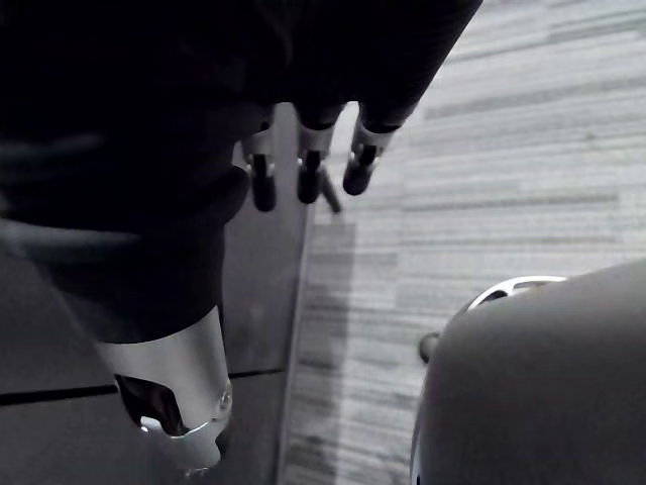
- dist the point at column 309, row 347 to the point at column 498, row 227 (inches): 16.5
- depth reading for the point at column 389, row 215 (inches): 25.1
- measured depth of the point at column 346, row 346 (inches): 23.5
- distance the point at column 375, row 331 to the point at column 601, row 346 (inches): 19.3
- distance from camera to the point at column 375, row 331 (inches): 22.9
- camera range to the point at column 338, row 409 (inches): 22.4
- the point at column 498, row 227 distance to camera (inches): 21.2
